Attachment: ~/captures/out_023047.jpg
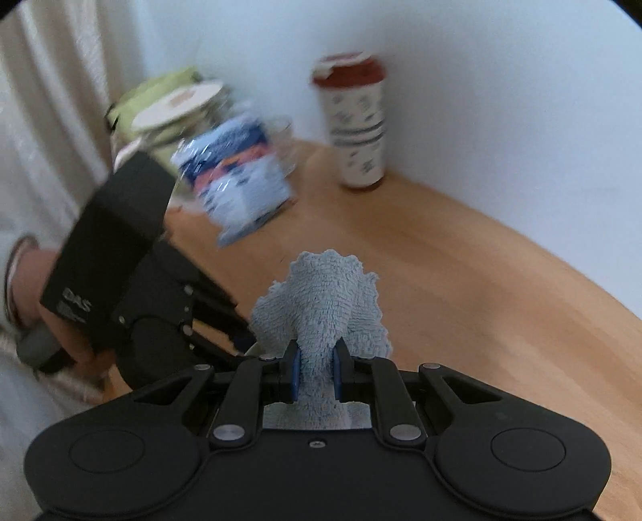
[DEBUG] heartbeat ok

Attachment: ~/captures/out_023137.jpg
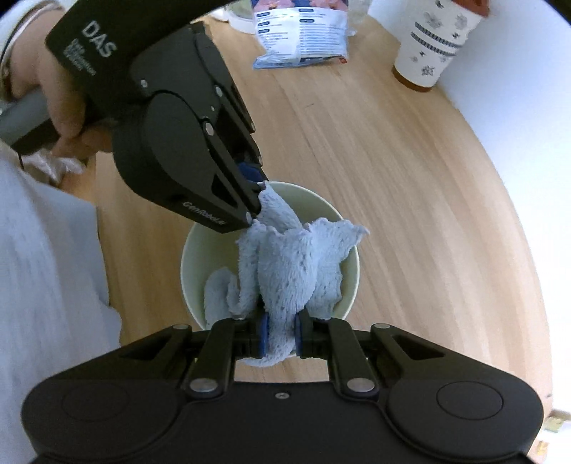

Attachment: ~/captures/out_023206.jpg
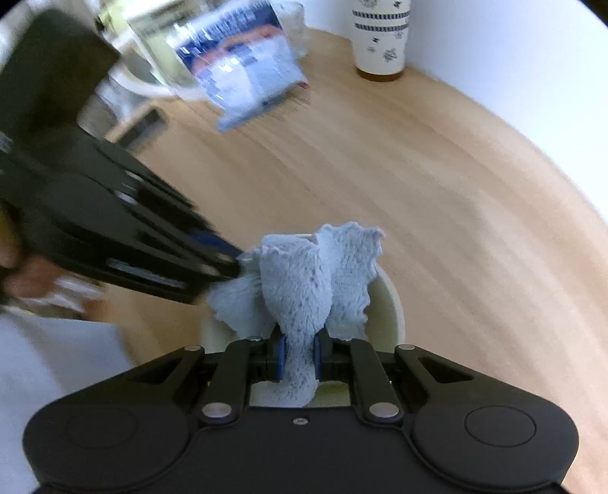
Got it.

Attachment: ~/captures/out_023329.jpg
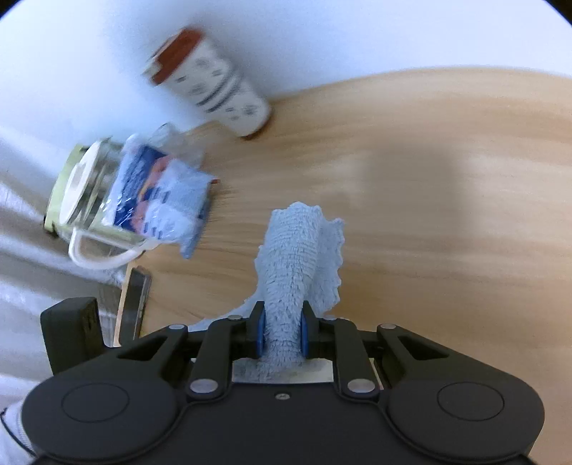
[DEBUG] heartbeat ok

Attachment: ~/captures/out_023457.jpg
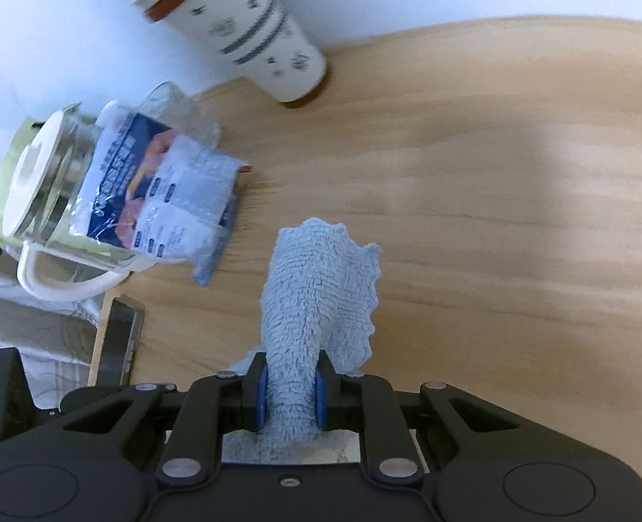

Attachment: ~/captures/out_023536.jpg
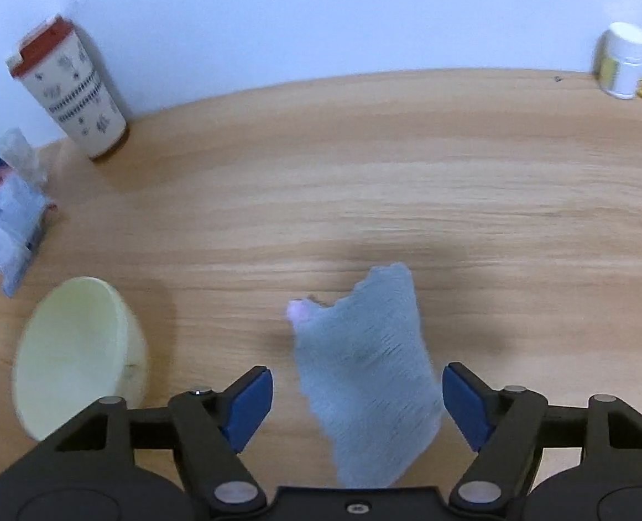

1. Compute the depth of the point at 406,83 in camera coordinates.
roughly 380 mm
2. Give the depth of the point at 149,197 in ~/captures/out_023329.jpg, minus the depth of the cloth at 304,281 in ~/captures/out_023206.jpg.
230 mm
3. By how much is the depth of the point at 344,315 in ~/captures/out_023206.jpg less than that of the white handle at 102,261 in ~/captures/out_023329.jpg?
301 mm
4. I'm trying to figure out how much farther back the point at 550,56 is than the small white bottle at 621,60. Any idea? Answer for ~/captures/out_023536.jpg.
roughly 65 mm
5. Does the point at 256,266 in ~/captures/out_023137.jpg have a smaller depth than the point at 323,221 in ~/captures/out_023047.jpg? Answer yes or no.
yes
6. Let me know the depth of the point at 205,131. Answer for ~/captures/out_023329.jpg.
roughly 479 mm
